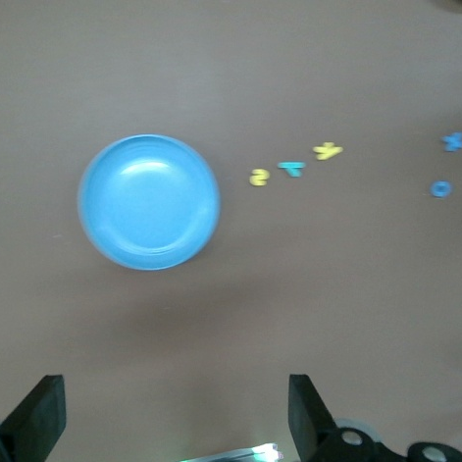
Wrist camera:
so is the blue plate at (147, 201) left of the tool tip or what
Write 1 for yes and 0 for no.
1
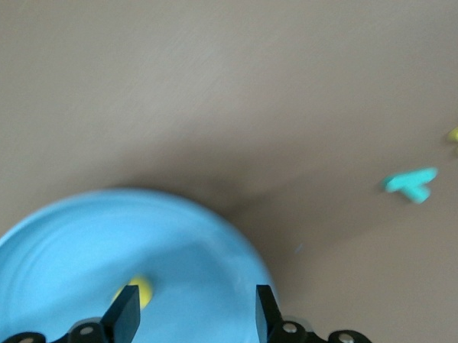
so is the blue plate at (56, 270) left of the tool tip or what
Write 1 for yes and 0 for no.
1
